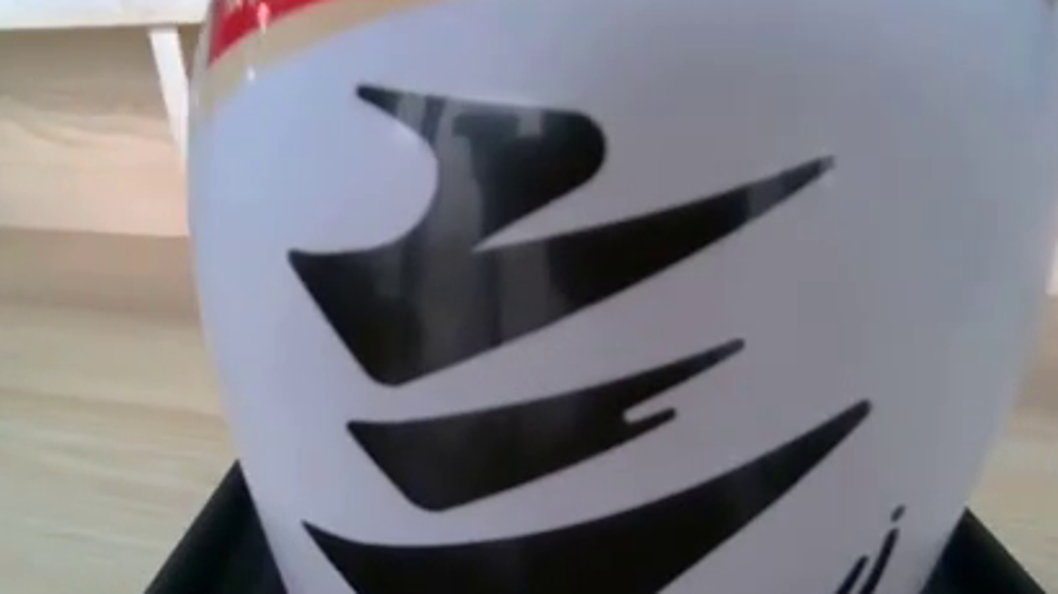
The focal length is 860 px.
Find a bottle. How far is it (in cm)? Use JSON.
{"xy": [625, 197], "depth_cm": 5.3}
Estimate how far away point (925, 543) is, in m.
0.07
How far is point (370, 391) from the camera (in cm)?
6.2
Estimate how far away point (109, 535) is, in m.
0.32
